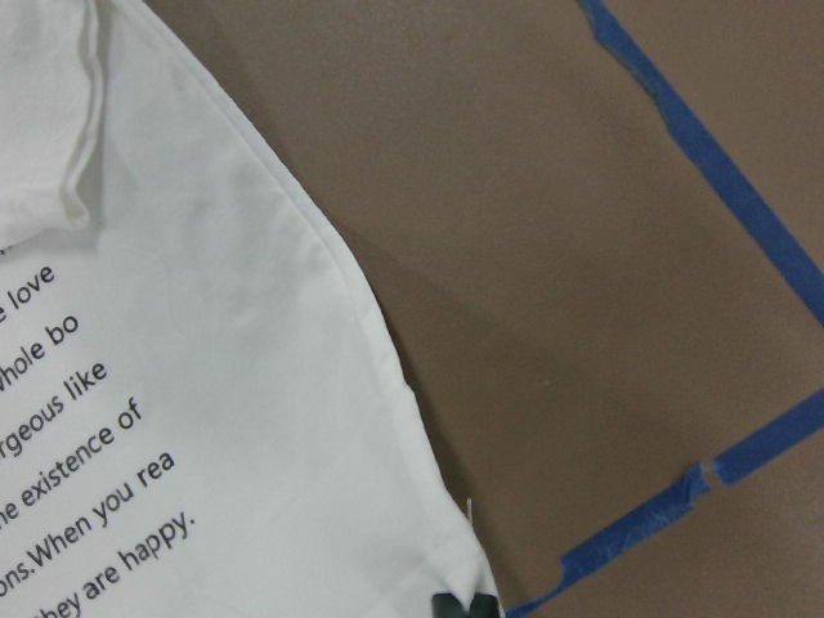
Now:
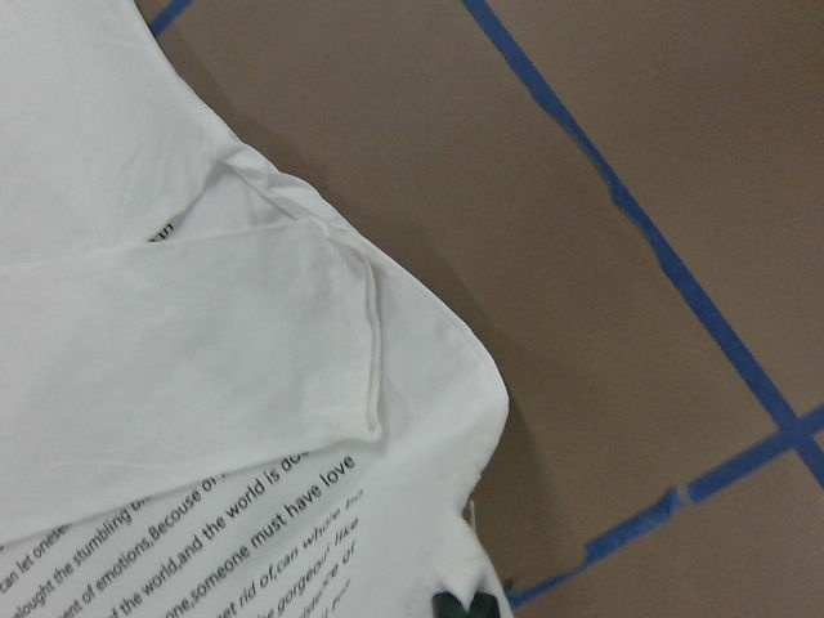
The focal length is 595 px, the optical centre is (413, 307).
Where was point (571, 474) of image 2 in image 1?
[539, 449]
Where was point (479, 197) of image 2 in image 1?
[398, 41]
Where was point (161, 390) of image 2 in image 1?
out of view
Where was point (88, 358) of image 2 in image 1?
out of view
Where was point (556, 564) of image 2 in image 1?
[521, 587]
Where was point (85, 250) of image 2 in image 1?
out of view
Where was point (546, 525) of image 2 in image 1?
[504, 529]
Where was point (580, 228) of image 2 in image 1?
[546, 78]
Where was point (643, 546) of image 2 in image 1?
[650, 555]
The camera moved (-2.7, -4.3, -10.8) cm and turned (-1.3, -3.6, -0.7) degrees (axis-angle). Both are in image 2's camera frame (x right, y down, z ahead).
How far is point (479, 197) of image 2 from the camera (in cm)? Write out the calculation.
In image 1: (398, 41)
Lens distortion: small
Without the rotation = (398, 41) rotated by (1.3, 3.6, 0.7) degrees = (439, 25)
Disparity in y = 25 − 197 = -172 px
Pixels from centre = 25 − 307 = -282 px
Depth = (focal length × move down − pixels from centre × move ahead) ÷ disparity = (595 × (-4.3) − (-282) × (-10.8)) ÷ (-172) = (-2558.5 − 3045.6) ÷ (-172) = -5604.1 ÷ (-172) = 32.6 cm
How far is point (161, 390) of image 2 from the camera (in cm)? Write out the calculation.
In image 1: out of view, so can't triangulate
Depth by eye ≈ 36.3 cm
